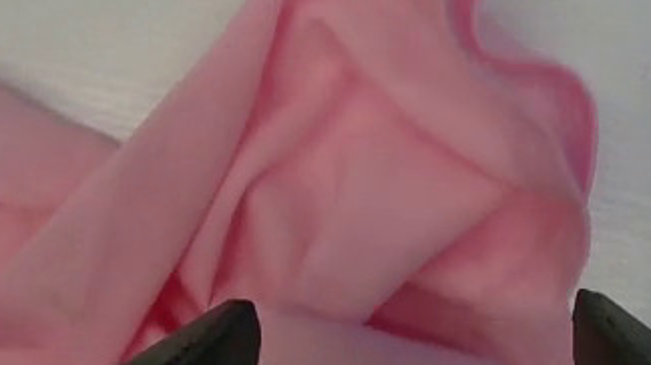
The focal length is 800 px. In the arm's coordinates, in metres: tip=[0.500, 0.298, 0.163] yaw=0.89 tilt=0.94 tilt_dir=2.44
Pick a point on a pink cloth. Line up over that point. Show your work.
Pink cloth: at (364, 167)
Spot straight below the gripper: (419, 297)
Offset right in the image ≈ -0.017 m
Offset up in the image ≈ 0.040 m
Image right, in the arm's axes = (cos(yaw), sin(yaw)) = (cos(0.89), sin(0.89)) = (0.629, 0.777)
Image up, in the arm's axes = (-sin(yaw), cos(yaw)) = (-0.777, 0.629)
Move = offset right × image right + offset up × image up = -0.017 × (0.629, 0.777) + 0.040 × (-0.777, 0.629) = (-0.042, 0.012) m
New position = tip + move = (0.500, 0.298) + (-0.042, 0.012) = (0.458, 0.310) m
Distance to move = √((-0.042)² + 0.012²) = 0.044 m
Lined up already (within 0.02 m)? 0.044 ≥ 0.02, so no
